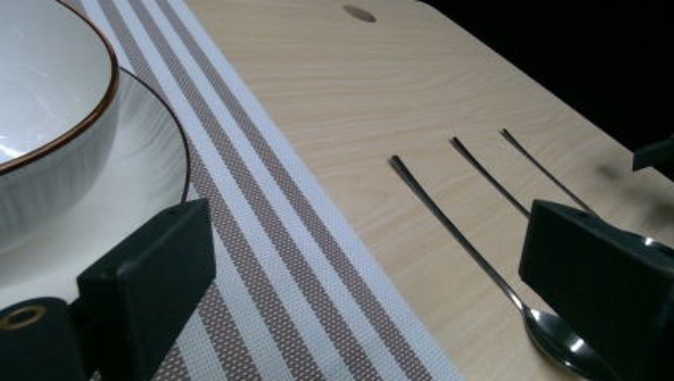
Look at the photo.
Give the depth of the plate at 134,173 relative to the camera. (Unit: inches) Around 6.4 inches.
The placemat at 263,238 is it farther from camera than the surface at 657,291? Yes.
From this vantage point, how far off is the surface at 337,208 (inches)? Around 8.4 inches.
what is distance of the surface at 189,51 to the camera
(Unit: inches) Around 10.6 inches.
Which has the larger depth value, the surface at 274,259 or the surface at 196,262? The surface at 274,259.
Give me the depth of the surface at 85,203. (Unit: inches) Around 6.0 inches.
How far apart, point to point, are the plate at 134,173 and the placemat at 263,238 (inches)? Around 2.7 inches.
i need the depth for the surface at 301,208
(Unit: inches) Around 8.0 inches.
